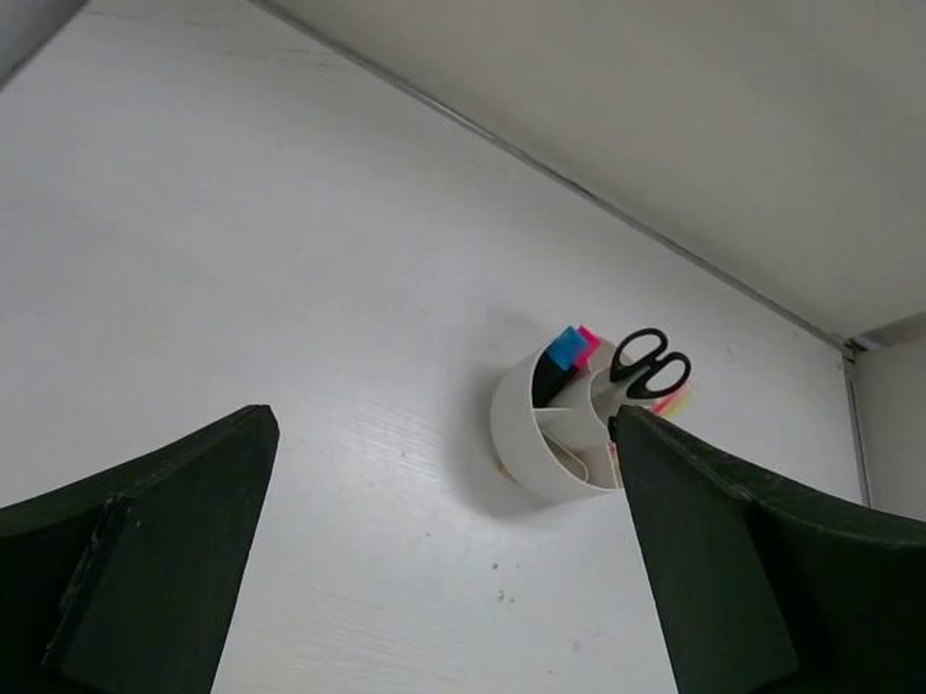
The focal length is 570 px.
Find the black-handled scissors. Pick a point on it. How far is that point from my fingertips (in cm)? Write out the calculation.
Where the fingertips would meet: at (444, 416), depth ≈ 14.9 cm
Black-handled scissors: at (647, 367), depth ≈ 48.8 cm
Forward = object depth − fingertip depth = 48.8 − 14.9 = 33.9 cm
Right of the fingertips ≈ 16.1 cm
Down from the fingertips ≈ -0.5 cm
Straight-line distance = √(forward² + right² + down²) = √(33.9² + 16.1² + (-0.5)²) = 37.5 cm
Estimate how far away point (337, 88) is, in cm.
62.8
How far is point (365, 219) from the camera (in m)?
0.581
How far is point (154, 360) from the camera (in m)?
0.441
